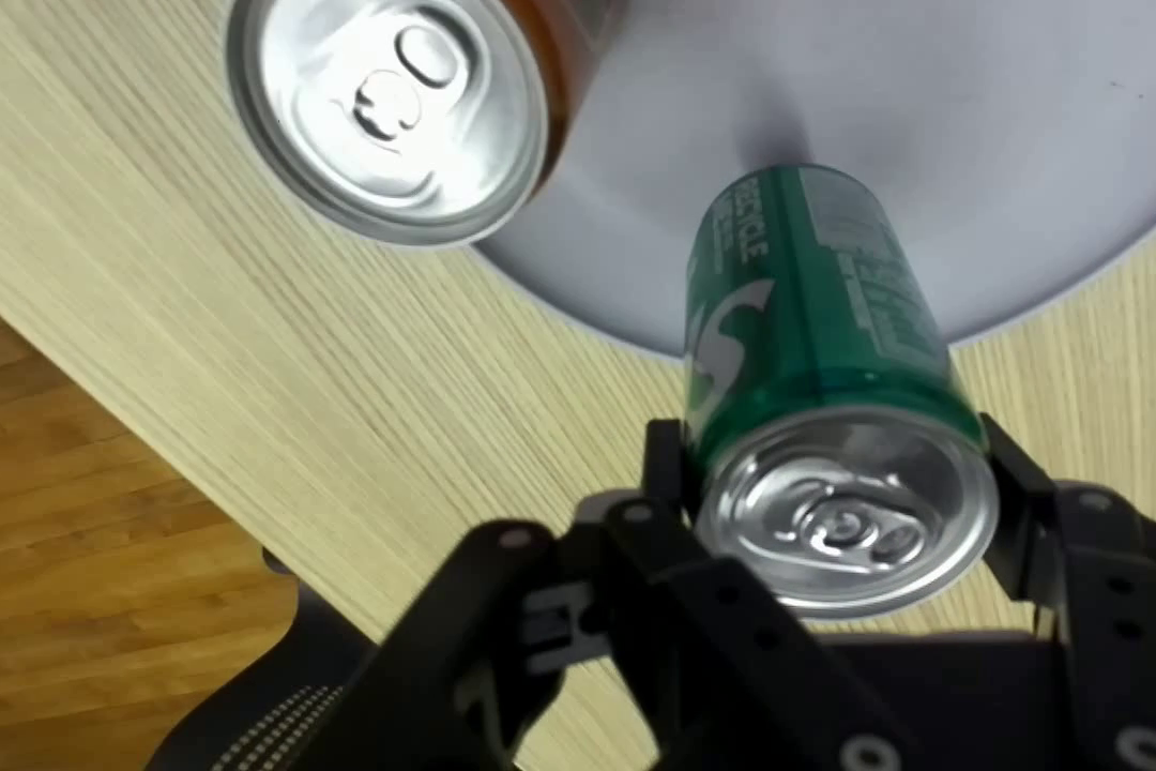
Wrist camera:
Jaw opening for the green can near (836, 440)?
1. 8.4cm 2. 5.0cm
2
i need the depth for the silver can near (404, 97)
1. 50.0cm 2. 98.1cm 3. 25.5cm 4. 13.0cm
4
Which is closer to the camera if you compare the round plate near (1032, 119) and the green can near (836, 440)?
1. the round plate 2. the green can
2
